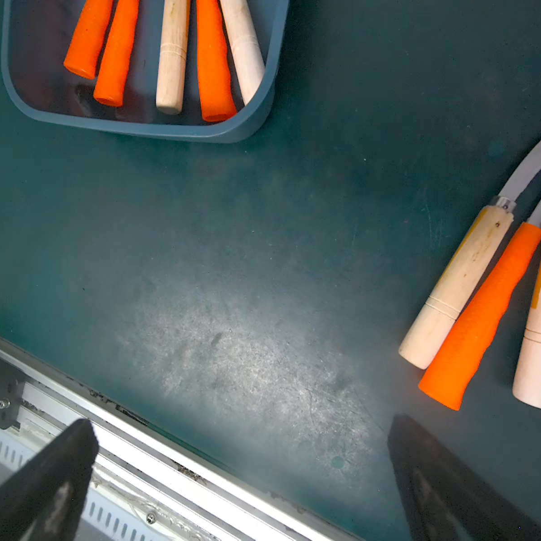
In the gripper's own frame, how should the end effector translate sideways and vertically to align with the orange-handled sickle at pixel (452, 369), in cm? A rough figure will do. 17 centimeters right and 8 centimeters down.
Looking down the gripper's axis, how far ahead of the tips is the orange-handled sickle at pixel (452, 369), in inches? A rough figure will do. 5 inches.
